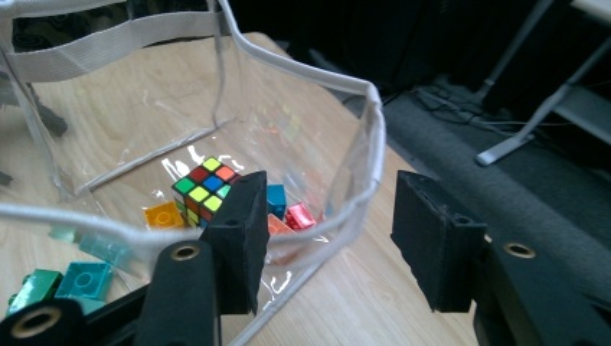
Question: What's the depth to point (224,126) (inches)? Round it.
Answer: Its depth is about 18 in.

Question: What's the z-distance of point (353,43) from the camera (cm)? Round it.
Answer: 166 cm from the camera.

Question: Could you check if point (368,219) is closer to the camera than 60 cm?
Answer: Yes

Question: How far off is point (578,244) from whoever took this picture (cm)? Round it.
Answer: Looks like 133 cm.

